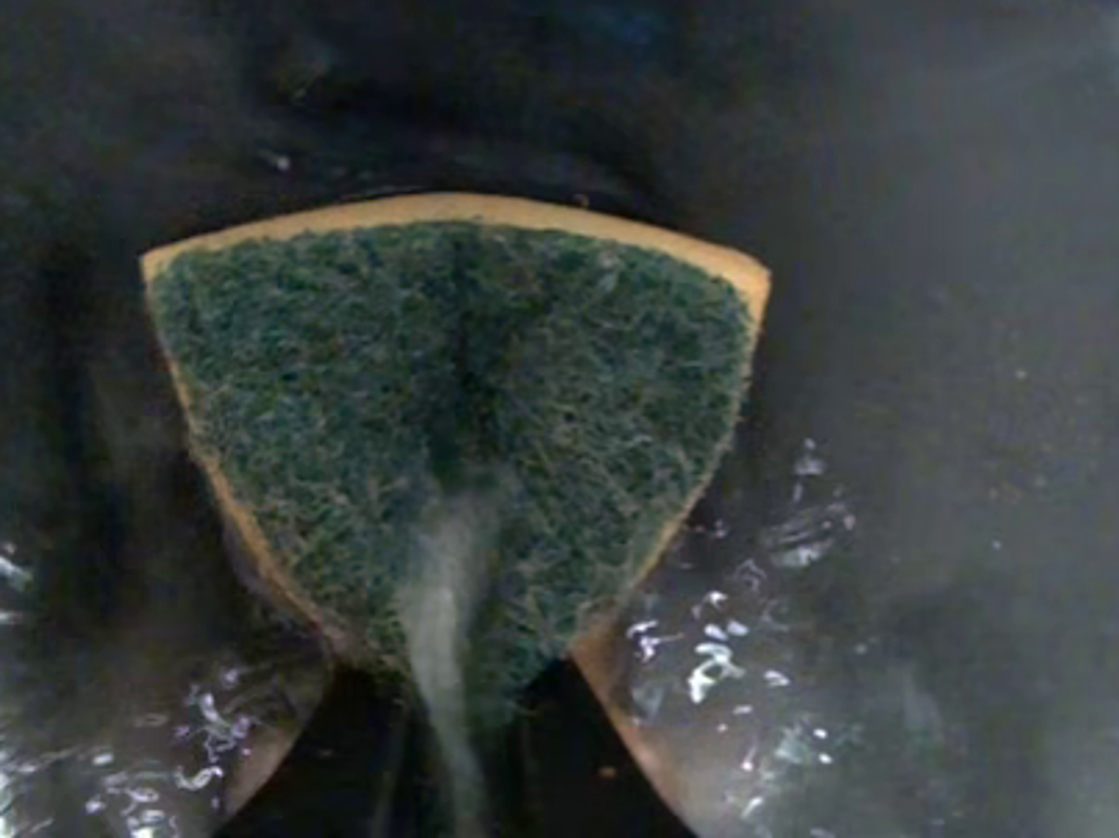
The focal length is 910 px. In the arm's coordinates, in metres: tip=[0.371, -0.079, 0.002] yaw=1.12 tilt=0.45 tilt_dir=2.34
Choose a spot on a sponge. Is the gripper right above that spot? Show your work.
Sponge: at (459, 362)
Going straight down, the gripper lands at: (450, 657)
Error right in the image ≈ -0.001 m
Error up in the image ≈ 0.032 m
Image right, in the arm's axes = (cos(yaw), sin(yaw)) = (cos(1.12), sin(1.12)) = (0.436, 0.900)
Image up, in the arm's axes = (-sin(yaw), cos(yaw)) = (-0.900, 0.436)
Move = error right * image right + error up * image up = -0.001 * (0.436, 0.900) + 0.032 * (-0.900, 0.436) = (-0.029, 0.013) m
Target = tip + move = (0.371, -0.079) + (-0.029, 0.013) = (0.342, -0.066) m
Distance to move = sqrt((-0.029)^2 + 0.013^2) = 0.032 m
Lined up (within 0.02 m)? 0.032 >= 0.02, so no
